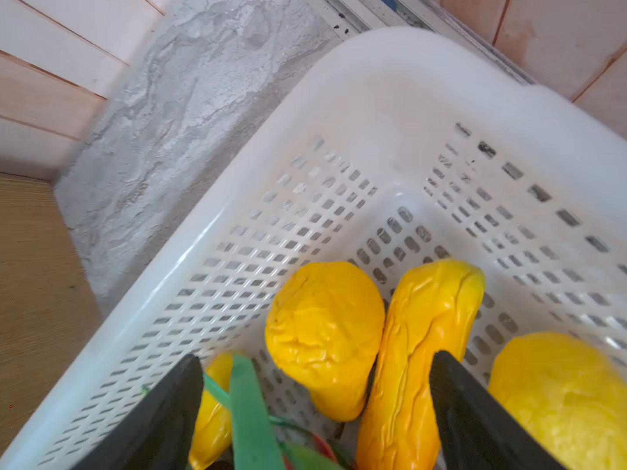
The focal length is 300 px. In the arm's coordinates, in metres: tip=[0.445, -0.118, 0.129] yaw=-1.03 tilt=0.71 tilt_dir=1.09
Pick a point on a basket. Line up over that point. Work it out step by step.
Basket: at (369, 92)
Spot straight below the gripper: (356, 324)
Offset right in the image ≈ 0.016 m
Offset up in the image ≈ 0.094 m
Image right, in the arm's axes = (cos(yaw), sin(yaw)) = (cos(-1.03), sin(-1.03)) = (0.515, -0.857)
Image up, in the arm's axes = (-sin(yaw), cos(yaw)) = (0.857, 0.515)
Move = offset right · image right + offset up · image up = 0.016 · (0.515, -0.857) + 0.094 · (0.857, 0.515) = (0.089, 0.035) m
New position = tip + move = (0.445, -0.118) + (0.089, 0.035) = (0.534, -0.083) m
Length of the move = √(0.089² + 0.035²) = 0.096 m
Lined up before the move (within 0.02 m)? 0.096 ≥ 0.02, so no
